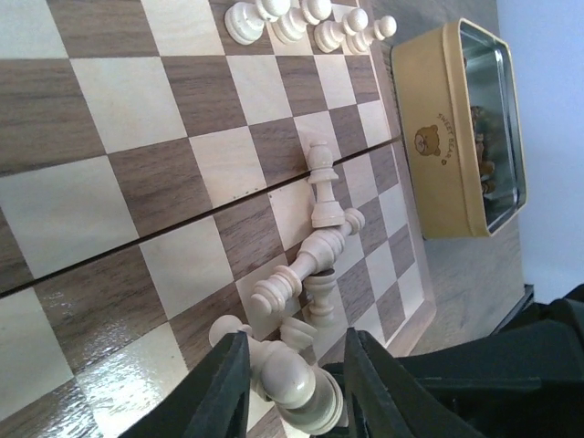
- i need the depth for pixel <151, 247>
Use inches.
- 4.7 in from the camera.
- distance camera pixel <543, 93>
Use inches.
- Depth: 24.3 in.
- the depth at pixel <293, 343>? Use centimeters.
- About 15.5 cm.
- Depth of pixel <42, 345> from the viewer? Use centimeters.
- Somewhere near 9.6 cm.
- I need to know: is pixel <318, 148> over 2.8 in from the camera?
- Yes
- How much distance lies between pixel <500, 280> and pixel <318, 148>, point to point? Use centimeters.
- Around 46.4 cm, point to point.
